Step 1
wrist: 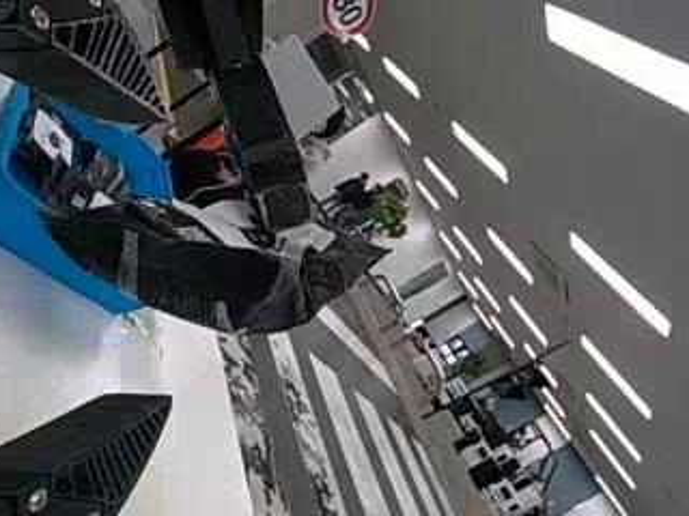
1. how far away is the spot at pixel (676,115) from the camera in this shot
About 253 cm
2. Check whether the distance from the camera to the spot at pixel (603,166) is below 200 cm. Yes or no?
No
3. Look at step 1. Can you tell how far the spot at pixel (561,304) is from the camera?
About 612 cm
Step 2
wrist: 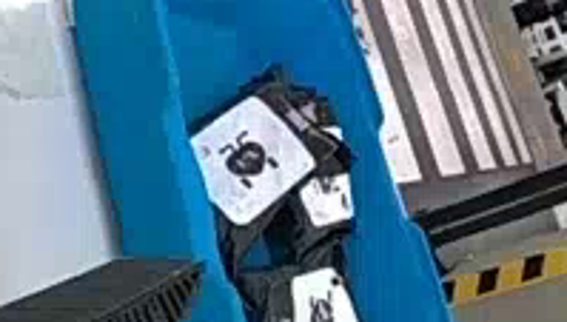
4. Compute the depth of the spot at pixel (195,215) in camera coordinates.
About 28 cm
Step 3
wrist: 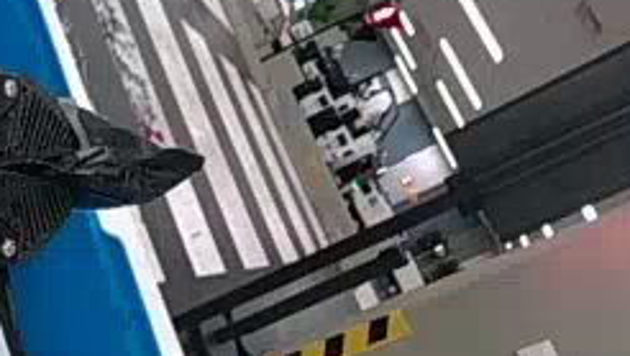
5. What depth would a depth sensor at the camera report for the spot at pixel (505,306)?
About 214 cm
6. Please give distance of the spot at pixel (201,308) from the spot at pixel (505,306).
About 116 cm
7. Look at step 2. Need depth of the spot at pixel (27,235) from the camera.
About 29 cm
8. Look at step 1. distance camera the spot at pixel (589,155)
About 359 cm
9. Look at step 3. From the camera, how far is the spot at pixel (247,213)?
About 383 cm
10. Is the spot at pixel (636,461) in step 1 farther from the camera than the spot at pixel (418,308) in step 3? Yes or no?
Yes
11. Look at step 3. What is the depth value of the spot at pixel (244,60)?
About 674 cm
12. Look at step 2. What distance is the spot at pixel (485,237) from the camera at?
About 371 cm
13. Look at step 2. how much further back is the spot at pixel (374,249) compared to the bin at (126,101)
About 16 cm
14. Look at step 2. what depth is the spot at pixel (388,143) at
About 286 cm
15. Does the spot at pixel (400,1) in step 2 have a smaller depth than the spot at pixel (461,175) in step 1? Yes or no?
Yes
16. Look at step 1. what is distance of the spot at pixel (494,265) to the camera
About 714 cm
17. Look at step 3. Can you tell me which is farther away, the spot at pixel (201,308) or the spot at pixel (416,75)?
The spot at pixel (416,75)
